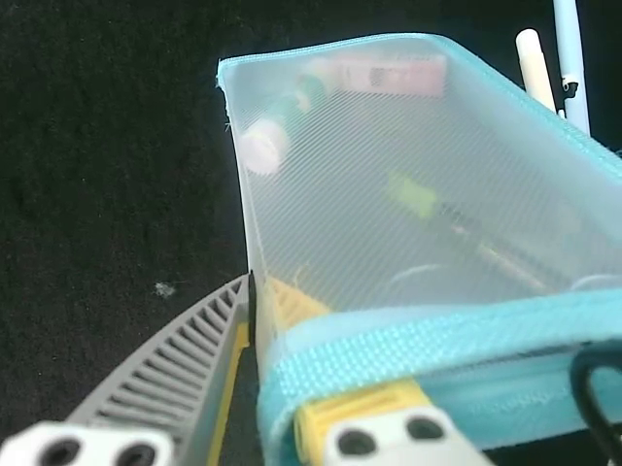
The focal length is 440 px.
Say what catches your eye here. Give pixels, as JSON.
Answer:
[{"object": "pouch", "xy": [389, 193]}, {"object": "white-capped marker", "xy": [262, 148]}]

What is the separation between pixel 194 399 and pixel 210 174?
0.255 metres

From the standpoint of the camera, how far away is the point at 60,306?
32.3cm

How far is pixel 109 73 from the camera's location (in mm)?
337

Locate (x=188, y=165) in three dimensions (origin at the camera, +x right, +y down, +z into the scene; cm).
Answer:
(-9.1, -5.0, 32.5)

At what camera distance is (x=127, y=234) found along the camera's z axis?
12.74 inches

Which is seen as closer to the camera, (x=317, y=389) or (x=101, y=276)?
(x=317, y=389)

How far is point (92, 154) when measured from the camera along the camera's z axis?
0.331 metres

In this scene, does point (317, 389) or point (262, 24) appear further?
point (262, 24)

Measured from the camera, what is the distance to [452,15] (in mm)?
315

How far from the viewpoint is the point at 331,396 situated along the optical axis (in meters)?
0.081

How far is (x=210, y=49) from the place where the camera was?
1.091 feet

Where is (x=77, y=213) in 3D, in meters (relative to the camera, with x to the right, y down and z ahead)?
(-0.174, -0.015, 0.328)

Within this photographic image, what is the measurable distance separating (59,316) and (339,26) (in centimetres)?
29.5

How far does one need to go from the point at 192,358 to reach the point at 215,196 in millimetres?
236

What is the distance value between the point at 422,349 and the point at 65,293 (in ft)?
1.024

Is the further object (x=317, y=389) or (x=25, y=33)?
(x=25, y=33)

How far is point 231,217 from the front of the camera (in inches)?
12.52
